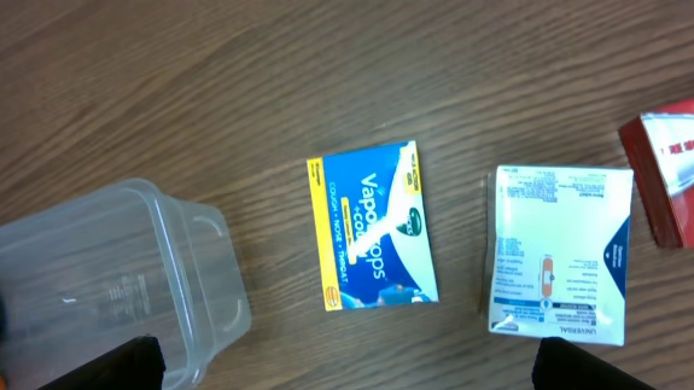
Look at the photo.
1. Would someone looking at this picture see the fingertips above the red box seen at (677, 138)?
no
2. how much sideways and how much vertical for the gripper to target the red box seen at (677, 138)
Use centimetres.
right: 20.1 cm / up: 1.6 cm
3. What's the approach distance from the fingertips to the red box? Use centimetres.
roughly 16.2 cm
